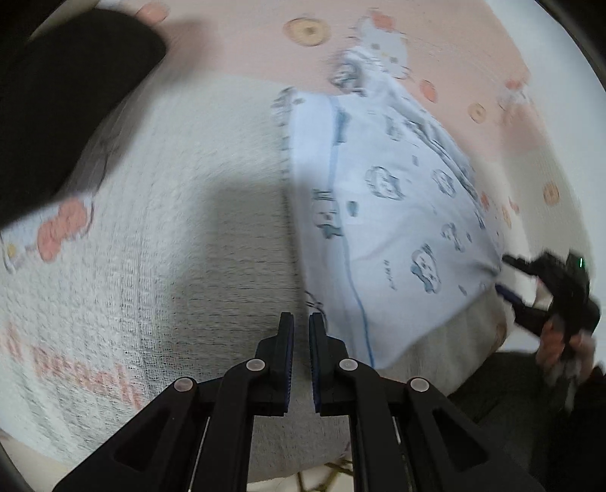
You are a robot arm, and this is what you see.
Prompt: Tell me which of the surface at <137, 328> and the surface at <320, 77> is more distant from the lens.
Response: The surface at <320, 77>

Prompt: depth of the surface at <444, 182> relative to the surface at <302, 244>, how much more
Response: 79mm

Prompt: Say which is nearer to the lens: the surface at <164, 433> or the surface at <223, 256>.
Response: The surface at <164, 433>

Prompt: What's the depth to the surface at <286, 287>?
Response: 143mm

Prompt: Let me check the distance from the surface at <302, 244> to the surface at <444, 182>.
Response: 202mm

